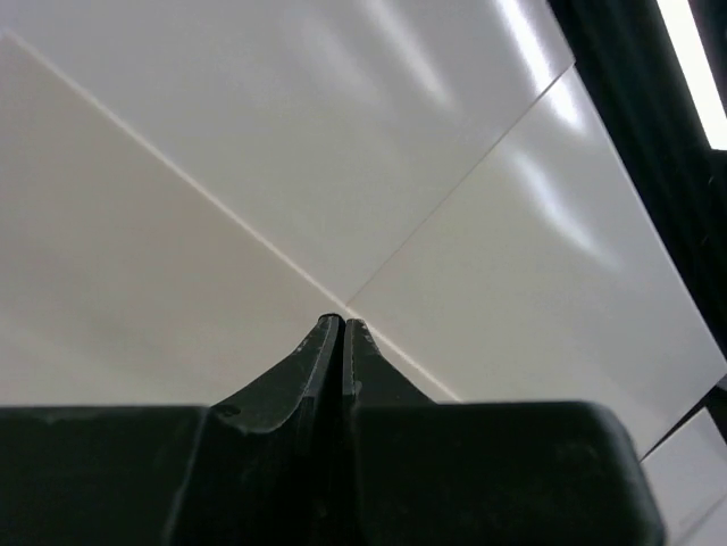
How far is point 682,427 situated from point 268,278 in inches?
50.26

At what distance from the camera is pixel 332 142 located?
739 millimetres

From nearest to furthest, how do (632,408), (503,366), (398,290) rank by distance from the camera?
(398,290)
(503,366)
(632,408)

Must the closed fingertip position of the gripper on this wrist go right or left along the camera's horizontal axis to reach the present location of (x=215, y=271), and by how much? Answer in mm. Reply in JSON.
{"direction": "left", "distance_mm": 221}

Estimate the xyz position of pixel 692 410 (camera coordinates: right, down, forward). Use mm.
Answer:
(973, 377, 1264)

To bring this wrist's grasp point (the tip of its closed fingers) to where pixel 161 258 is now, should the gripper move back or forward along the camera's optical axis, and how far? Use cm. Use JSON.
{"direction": "forward", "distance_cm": 53.2}

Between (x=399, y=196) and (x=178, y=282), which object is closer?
(x=178, y=282)

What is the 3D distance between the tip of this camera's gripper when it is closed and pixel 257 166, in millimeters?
611

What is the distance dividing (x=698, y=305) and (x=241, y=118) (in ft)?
4.04

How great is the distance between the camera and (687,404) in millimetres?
1235

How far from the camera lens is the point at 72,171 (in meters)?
0.61

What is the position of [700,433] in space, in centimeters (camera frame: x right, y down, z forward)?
(102.4, 45.8, 130.0)

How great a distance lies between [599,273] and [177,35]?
3.095 ft

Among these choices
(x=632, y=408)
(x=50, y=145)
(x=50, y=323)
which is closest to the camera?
(x=50, y=145)

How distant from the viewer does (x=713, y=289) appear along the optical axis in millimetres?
1158

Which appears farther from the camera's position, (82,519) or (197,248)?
(197,248)

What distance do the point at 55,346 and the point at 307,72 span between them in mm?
574

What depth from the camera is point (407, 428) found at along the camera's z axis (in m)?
0.03

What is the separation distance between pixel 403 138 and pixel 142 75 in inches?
16.37

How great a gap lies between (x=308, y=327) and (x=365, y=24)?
0.51 metres

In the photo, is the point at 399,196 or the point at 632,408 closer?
the point at 399,196

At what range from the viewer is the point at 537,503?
29 millimetres

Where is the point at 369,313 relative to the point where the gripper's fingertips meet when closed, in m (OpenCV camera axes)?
(0.033, 0.049, 0.711)

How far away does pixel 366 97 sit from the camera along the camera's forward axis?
0.73 metres

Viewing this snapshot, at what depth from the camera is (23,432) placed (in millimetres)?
33

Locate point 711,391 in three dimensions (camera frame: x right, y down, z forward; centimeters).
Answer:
(102.3, 32.2, 125.7)

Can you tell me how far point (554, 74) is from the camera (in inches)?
32.02
